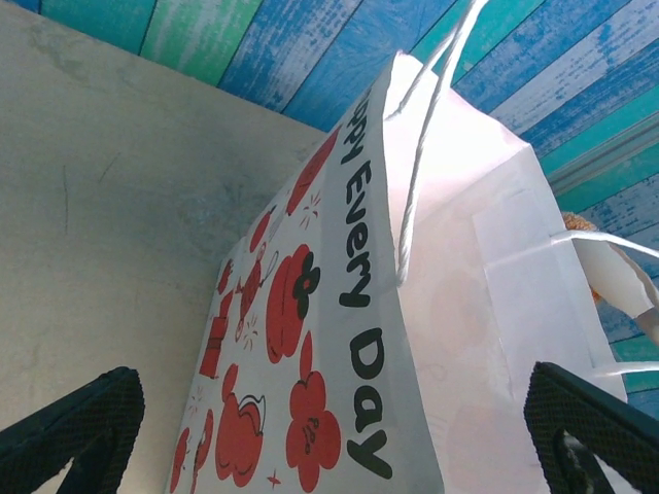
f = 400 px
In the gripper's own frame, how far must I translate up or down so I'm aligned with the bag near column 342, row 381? down 2.9 cm
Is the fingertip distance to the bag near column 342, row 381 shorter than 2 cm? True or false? false
